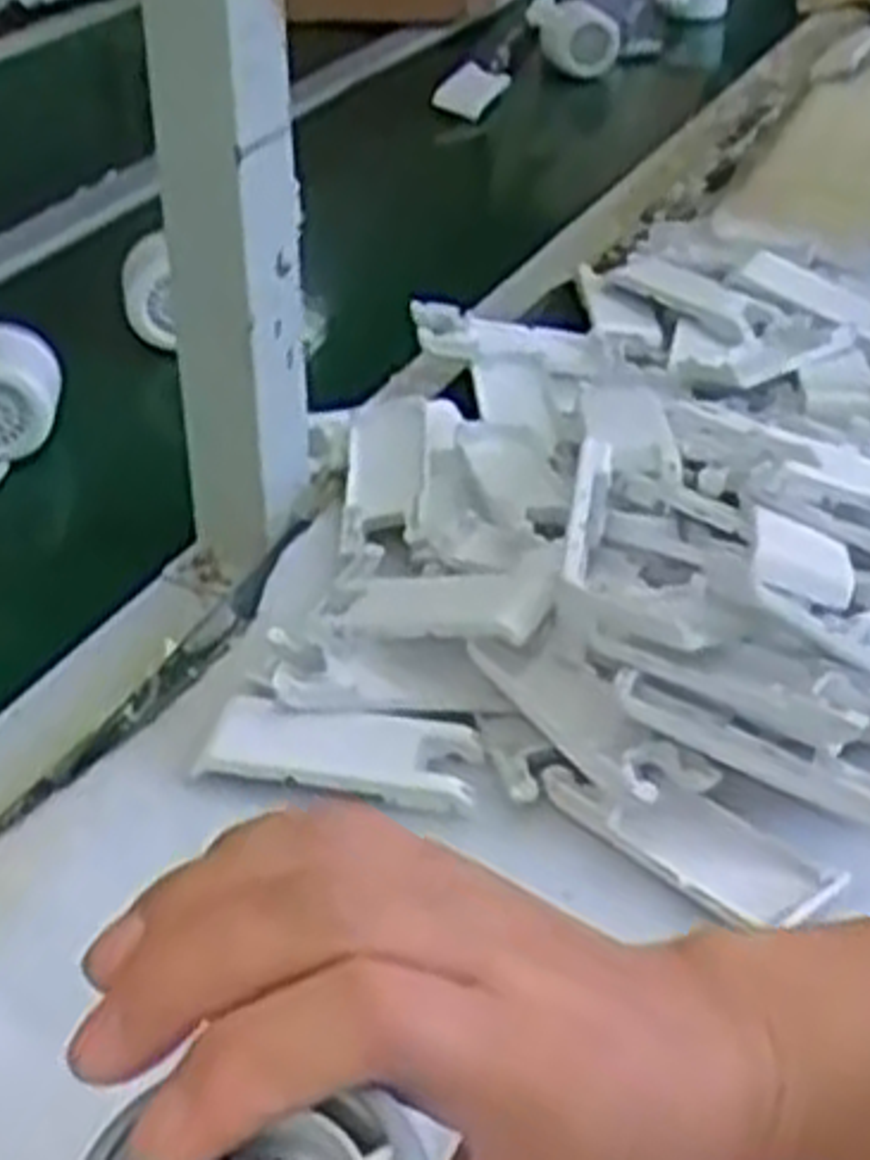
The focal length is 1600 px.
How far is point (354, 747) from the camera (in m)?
0.58
